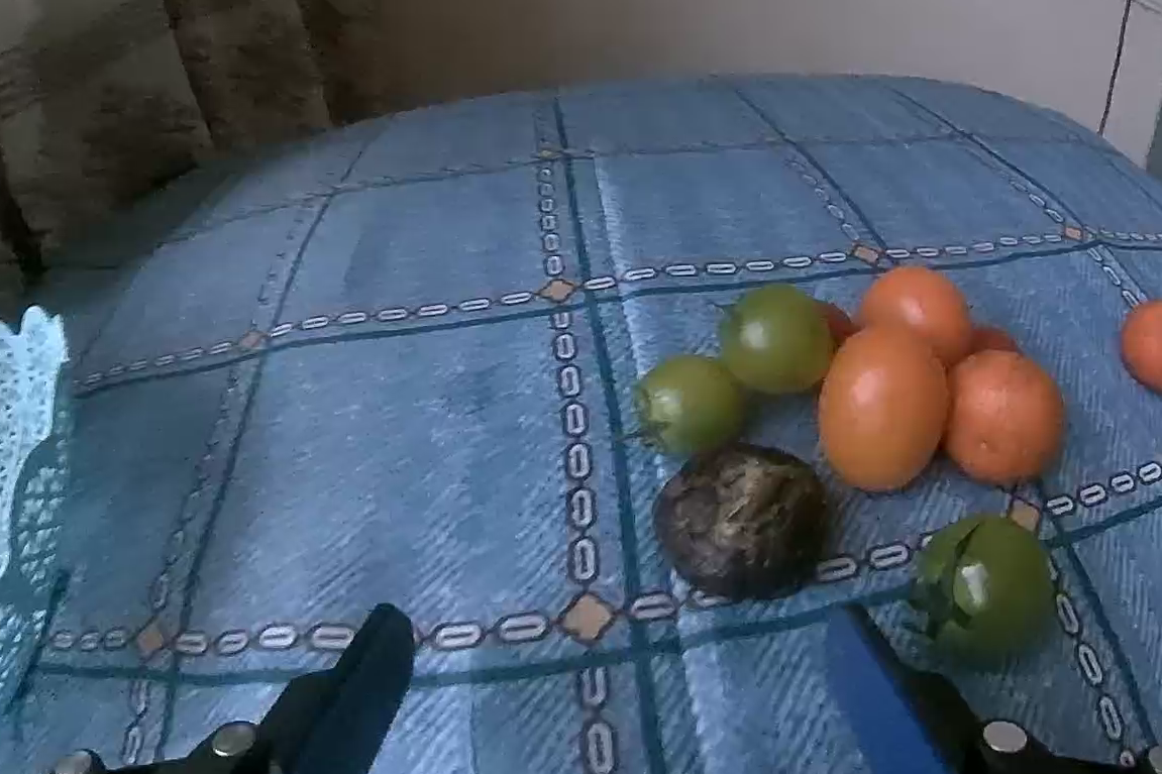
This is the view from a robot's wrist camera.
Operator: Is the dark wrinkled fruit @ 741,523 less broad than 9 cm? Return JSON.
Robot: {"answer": true}
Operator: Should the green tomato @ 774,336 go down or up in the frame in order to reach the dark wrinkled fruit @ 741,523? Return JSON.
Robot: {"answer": "down"}
